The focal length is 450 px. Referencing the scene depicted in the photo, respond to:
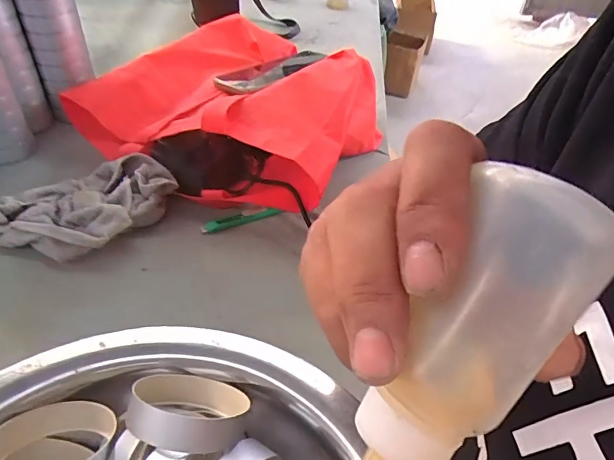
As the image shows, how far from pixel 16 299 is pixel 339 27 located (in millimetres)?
759

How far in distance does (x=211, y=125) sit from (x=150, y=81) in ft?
0.600

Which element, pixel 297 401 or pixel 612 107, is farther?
pixel 297 401

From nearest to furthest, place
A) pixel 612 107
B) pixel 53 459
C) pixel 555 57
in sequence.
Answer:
pixel 612 107, pixel 53 459, pixel 555 57

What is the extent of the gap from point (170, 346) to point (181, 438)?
77mm

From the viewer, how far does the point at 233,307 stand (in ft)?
1.264

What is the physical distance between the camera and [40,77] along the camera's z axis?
538mm

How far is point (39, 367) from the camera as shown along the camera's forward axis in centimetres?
27.4

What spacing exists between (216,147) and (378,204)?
376 millimetres

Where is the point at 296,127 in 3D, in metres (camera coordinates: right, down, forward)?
(-0.010, -0.102, 0.445)

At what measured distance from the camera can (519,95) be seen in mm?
2121

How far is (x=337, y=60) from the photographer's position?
0.517m

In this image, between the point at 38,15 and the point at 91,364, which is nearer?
the point at 91,364

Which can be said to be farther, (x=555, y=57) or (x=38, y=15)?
(x=555, y=57)

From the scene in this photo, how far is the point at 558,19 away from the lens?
7.458 feet

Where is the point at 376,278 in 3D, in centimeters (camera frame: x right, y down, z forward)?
(2.0, 1.4, 12.8)

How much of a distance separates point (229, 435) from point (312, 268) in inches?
4.56

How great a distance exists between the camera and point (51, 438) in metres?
0.274

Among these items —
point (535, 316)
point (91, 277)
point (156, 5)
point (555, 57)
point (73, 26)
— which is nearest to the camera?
point (535, 316)

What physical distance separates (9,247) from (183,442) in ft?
0.980

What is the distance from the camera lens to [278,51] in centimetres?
61.4

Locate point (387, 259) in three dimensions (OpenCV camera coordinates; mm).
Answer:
(23, 8, 129)

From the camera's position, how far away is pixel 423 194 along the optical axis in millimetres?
125
